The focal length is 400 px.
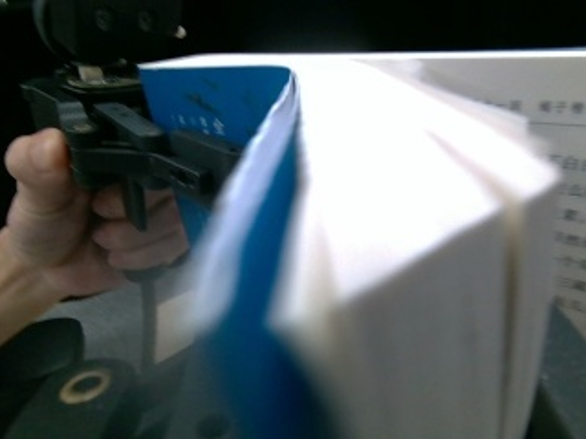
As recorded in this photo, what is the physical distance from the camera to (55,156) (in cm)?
16.9

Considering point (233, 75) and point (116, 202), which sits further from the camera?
point (116, 202)

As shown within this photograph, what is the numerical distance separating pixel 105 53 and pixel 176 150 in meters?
0.086

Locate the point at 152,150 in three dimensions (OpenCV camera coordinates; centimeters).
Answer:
(-4.8, -2.4, 14.1)

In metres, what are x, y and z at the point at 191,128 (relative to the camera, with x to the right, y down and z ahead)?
(-0.035, -0.031, 0.140)

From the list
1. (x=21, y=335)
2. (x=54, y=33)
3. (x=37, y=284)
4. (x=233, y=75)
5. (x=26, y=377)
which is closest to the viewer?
(x=233, y=75)

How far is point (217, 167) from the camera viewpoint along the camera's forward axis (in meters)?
0.128

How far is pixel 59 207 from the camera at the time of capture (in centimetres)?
19.1

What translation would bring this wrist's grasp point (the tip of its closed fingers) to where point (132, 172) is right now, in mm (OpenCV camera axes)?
(-75, -23, 37)

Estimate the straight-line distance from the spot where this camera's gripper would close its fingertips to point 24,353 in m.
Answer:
0.409

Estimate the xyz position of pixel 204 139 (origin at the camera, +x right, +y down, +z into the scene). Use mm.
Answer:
(-28, -26, 131)

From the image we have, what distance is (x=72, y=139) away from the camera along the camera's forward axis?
5.90 inches

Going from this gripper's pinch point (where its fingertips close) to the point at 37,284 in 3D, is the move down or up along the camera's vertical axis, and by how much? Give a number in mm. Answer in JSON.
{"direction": "down", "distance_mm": 33}

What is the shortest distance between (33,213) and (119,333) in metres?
1.514

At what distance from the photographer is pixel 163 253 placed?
0.225 m

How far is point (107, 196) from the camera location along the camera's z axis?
19.2cm

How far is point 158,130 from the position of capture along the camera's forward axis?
14.4 centimetres

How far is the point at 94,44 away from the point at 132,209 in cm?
7.7

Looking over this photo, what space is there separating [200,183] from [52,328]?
38.9cm

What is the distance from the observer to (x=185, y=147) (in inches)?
5.30

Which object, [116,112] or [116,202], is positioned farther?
[116,202]

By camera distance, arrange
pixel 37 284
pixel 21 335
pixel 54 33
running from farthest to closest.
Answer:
1. pixel 21 335
2. pixel 37 284
3. pixel 54 33

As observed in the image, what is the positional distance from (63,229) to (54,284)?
6.0 cm

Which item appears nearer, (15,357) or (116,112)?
(116,112)

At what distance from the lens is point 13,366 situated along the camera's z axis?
0.381 meters

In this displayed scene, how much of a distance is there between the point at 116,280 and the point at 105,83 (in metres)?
0.116
